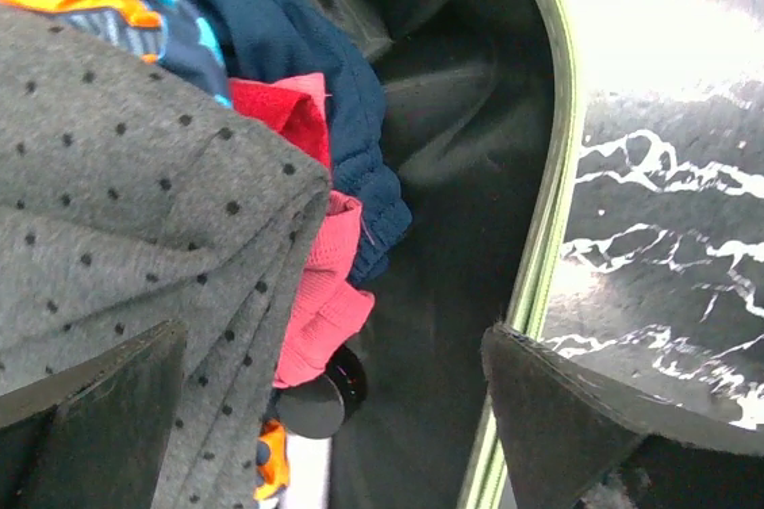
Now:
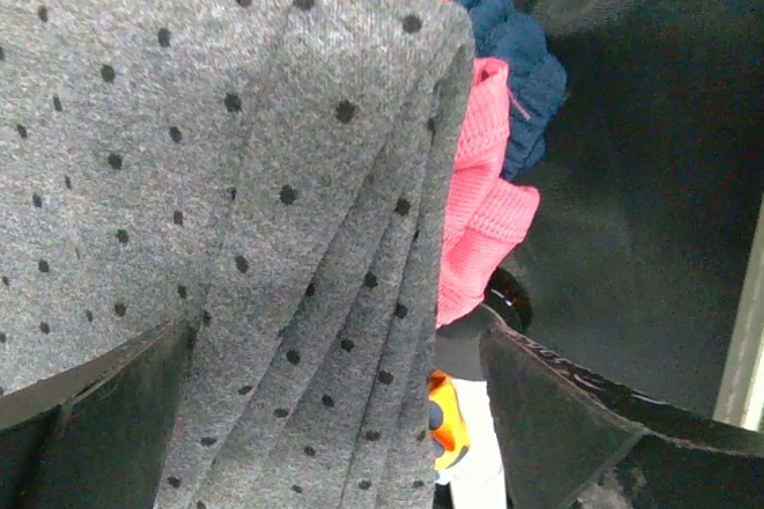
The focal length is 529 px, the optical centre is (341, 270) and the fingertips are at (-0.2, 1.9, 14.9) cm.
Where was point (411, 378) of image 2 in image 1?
[247, 415]
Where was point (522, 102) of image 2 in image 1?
[372, 231]
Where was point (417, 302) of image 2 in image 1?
[260, 356]
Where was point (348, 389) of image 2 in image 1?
[197, 415]
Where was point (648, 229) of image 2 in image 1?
[453, 335]
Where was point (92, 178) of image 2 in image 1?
[47, 207]
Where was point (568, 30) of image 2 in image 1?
[422, 186]
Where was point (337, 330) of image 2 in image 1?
[196, 366]
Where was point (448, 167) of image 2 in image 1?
[298, 266]
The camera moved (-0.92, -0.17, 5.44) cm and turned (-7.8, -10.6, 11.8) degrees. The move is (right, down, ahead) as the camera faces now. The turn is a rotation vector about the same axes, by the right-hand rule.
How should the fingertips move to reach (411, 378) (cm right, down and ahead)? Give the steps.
In image 1: (247, 415)
Lens distortion: small
Corrected for the turn = (247, 415) rotated by (7.8, 10.6, -11.8) degrees = (370, 345)
Parallax in x = 370 - 411 = -41 px
Pixels from centre = 370 - 341 = 29 px
Depth = (focal length × move right - pixels from centre × move ahead) / parallax = (529 × (-0.92) - 29 × 5.44) / (-41) = (-486.68 - 157.76) / (-41) = -644.44 / (-41) = 15.7 cm
Right of the camera = (x - centre x) × depth / focal length = (411 - 341) × 15.7 / 529 = 2.1 cm
Down from the camera = (y - centre y) × depth / focal length = (378 - 270) × 15.7 / 529 = 3.2 cm
Offset = (right, down, depth) - fingertips = (2.1, 3.2, 15.7) - (-0.2, 1.9, 14.9) = (2.3, 1.3, 0.8) cm
Between the fingers? maybe
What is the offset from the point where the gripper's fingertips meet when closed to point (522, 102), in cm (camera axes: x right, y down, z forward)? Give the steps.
In image 1: (372, 231)
Lens distortion: small
Corrected for the turn = (372, 231) rotated by (7.8, 10.6, -11.8) degrees = (457, 139)
Parallax in x = 457 - 522 = -65 px
Pixels from centre = 457 - 341 = 116 px
Depth = (focal length × move right - pixels from centre × move ahead) / parallax = (529 × (-0.92) - 116 × 5.44) / (-65) = (-486.68 - 631.04) / (-65) = -1117.72 / (-65) = 17.2 cm
Right of the camera = (x - centre x) × depth / focal length = (522 - 341) × 17.2 / 529 = 5.9 cm
Down from the camera = (y - centre y) × depth / focal length = (102 - 270) × 17.2 / 529 = -5.5 cm
Offset = (right, down, depth) - fingertips = (5.9, -5.5, 17.2) - (-0.2, 1.9, 14.9) = (6.1, -7.4, 2.3) cm
Between the fingers? no
